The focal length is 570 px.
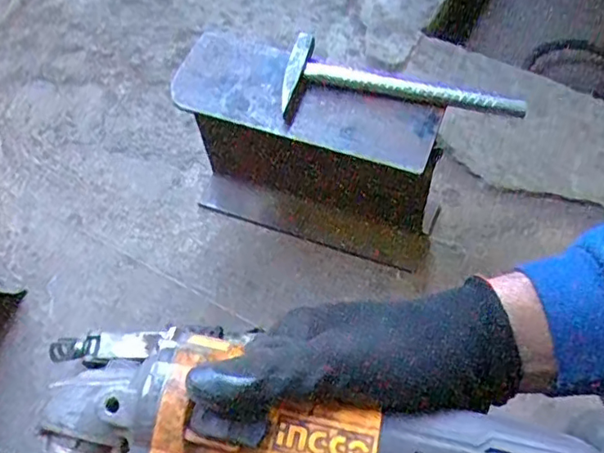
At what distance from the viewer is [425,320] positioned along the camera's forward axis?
0.288 meters

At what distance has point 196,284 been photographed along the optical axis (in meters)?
0.822

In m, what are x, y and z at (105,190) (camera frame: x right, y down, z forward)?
(-0.316, -0.058, 0.908)

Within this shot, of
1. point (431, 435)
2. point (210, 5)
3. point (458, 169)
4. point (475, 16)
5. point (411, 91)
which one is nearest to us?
point (431, 435)

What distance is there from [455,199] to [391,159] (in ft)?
0.999

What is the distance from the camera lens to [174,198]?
889mm

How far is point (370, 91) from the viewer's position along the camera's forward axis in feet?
2.126

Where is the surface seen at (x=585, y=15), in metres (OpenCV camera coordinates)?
(0.444, -0.331, 0.886)

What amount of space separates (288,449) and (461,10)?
1.111m

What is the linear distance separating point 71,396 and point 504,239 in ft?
2.381

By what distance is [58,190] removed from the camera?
91.4 cm

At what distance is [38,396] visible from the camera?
2.440 feet

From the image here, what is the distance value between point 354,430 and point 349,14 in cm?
91.0

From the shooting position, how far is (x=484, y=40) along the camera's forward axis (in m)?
1.244

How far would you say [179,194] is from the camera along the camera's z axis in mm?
892

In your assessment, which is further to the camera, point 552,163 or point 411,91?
point 552,163

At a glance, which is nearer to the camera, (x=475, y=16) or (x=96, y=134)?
(x=96, y=134)

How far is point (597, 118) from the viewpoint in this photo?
2.968 feet

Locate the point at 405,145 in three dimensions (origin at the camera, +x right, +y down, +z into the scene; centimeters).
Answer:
(11.3, -8.9, 61.6)

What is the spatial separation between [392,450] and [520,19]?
3.247ft

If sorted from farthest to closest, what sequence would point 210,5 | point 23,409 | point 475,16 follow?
point 475,16, point 210,5, point 23,409

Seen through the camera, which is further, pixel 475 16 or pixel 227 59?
pixel 475 16

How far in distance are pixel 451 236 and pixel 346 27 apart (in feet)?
1.423
